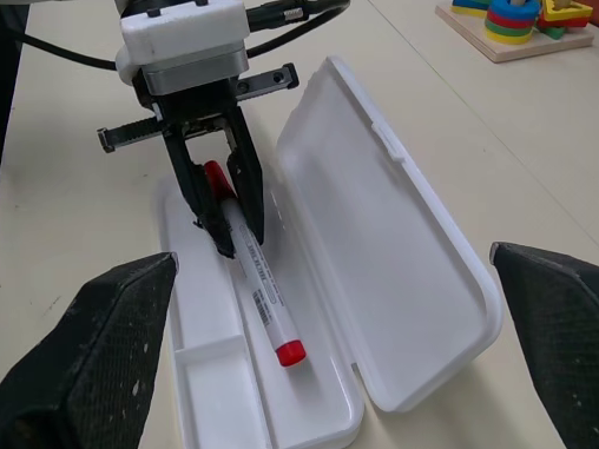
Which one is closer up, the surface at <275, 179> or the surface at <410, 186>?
the surface at <410, 186>
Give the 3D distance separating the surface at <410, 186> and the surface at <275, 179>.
147 millimetres
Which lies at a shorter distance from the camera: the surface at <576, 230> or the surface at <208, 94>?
the surface at <208, 94>
